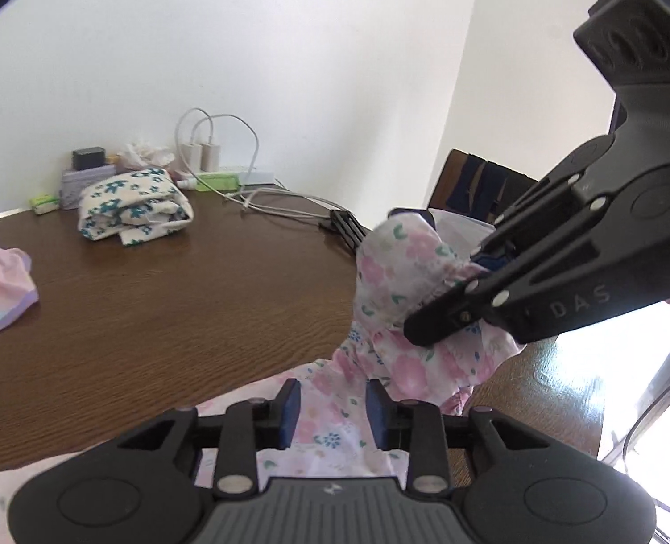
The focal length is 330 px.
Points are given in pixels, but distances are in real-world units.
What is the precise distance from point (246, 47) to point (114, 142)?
1.096ft

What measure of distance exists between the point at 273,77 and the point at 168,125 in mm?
260

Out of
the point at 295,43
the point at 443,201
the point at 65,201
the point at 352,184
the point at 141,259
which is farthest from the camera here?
the point at 352,184

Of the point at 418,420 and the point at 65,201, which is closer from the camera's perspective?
the point at 418,420

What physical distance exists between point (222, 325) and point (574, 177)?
26.3 cm

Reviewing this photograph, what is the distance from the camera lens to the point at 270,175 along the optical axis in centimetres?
72.3

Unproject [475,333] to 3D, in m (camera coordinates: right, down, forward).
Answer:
(0.068, 0.029, 0.150)

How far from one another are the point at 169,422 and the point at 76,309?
0.243 metres

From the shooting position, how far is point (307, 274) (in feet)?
1.216

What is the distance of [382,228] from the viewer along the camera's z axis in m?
0.163

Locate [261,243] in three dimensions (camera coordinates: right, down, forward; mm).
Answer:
(-95, -38, 425)

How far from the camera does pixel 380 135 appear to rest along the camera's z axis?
96.3 centimetres

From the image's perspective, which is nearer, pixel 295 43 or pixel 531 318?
pixel 531 318

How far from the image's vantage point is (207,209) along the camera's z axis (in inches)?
19.85

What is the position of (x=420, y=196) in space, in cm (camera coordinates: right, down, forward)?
(33.6, -30.3, 126.0)

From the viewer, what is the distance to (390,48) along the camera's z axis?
0.818 m

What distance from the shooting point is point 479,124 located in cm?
106.6

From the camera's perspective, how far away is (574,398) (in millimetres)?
260

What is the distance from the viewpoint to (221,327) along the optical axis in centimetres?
25.9

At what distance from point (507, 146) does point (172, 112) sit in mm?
1051

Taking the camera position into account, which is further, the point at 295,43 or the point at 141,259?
the point at 295,43

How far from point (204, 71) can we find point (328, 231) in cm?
43.7

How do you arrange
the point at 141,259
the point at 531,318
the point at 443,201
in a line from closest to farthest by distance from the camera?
the point at 531,318, the point at 141,259, the point at 443,201
